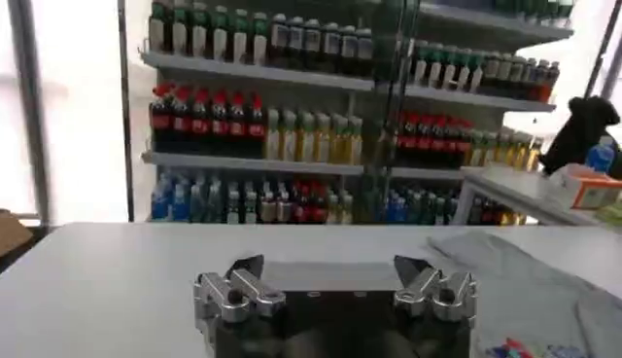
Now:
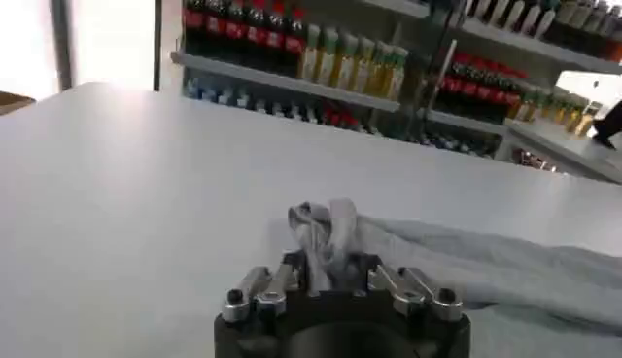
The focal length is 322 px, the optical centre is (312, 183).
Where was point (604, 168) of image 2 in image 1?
[553, 207]
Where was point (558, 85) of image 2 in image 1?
[504, 124]
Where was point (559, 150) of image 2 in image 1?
[512, 194]
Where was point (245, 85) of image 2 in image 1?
[216, 170]
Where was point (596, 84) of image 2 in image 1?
[535, 121]
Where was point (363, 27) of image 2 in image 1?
[321, 101]
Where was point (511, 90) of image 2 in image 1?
[461, 139]
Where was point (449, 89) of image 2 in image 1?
[405, 147]
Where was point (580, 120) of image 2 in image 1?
[529, 154]
